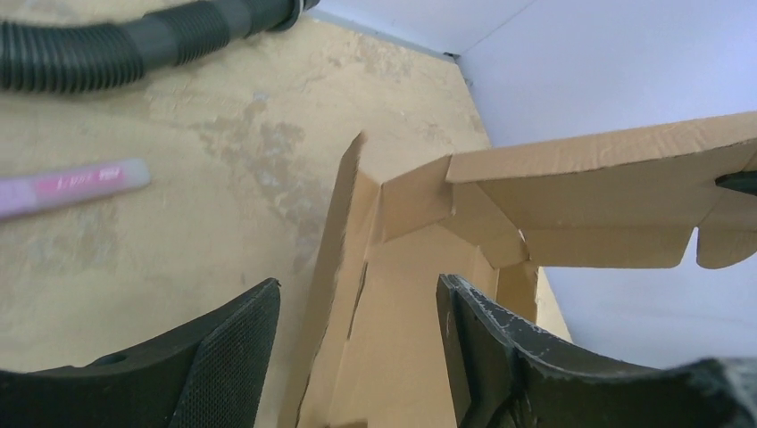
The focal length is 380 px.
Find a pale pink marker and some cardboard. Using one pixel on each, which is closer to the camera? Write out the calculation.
Pale pink marker: at (32, 193), depth ~ 24.4 cm
Cardboard: at (594, 201), depth ~ 35.3 cm
Depths: 24.4 < 35.3
Closer to the camera: pale pink marker
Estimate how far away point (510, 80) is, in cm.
84.5
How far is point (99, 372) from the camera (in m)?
0.057
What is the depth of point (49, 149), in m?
0.270
